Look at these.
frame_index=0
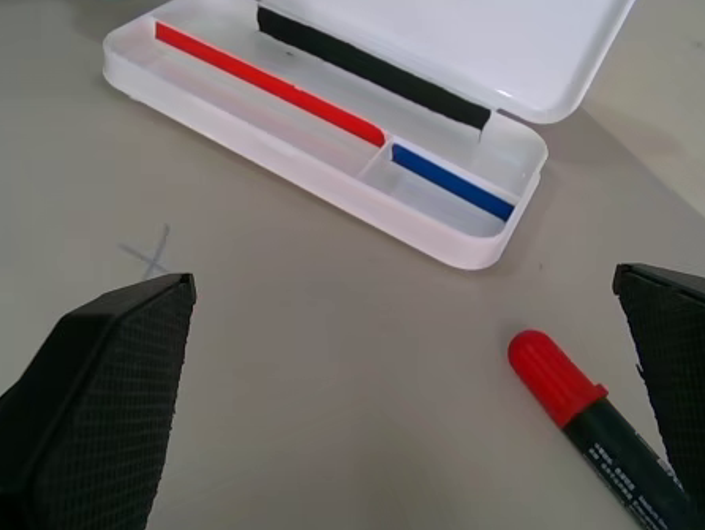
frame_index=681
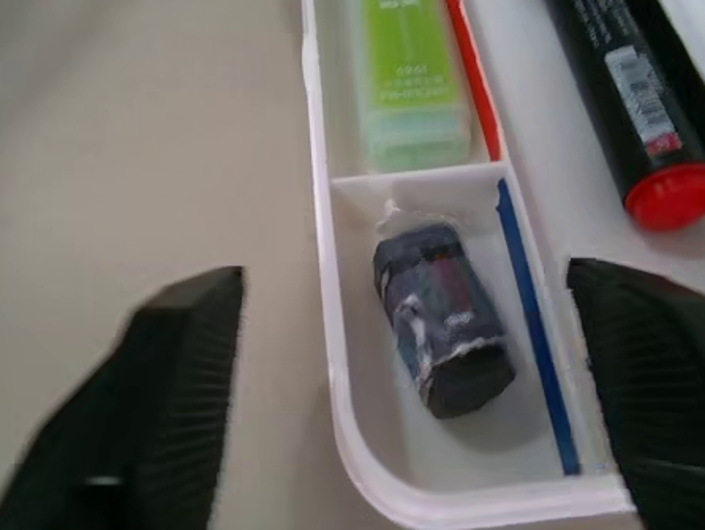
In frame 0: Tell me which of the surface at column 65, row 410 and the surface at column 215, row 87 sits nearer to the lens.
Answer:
The surface at column 65, row 410
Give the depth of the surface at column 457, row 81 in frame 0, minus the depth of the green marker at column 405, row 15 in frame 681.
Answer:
14.6 centimetres
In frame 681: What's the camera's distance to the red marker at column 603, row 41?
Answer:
Approx. 14.2 centimetres
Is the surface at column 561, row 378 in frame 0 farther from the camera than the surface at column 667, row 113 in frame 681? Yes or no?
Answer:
Yes
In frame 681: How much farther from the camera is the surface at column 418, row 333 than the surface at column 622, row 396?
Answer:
Approx. 2.8 centimetres
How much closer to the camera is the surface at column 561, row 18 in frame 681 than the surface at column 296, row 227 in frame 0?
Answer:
9.9 centimetres
